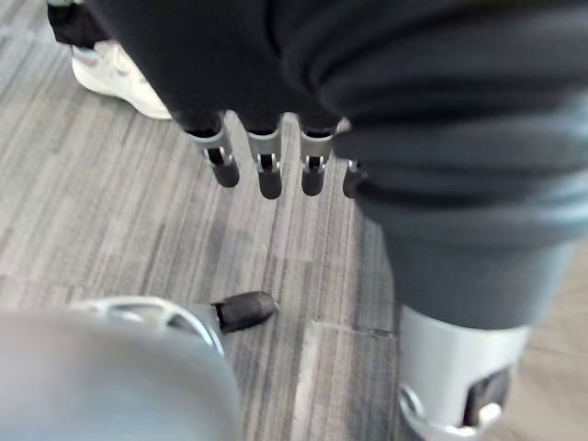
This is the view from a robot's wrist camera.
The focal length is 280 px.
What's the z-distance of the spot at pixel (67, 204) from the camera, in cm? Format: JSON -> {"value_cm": 58.2}
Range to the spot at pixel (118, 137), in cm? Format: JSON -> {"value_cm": 63.0}
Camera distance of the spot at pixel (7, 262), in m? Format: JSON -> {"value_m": 0.536}
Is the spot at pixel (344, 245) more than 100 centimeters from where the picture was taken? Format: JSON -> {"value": false}
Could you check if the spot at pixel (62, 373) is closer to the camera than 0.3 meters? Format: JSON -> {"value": true}
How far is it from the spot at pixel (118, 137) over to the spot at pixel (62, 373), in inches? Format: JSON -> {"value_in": 25.8}
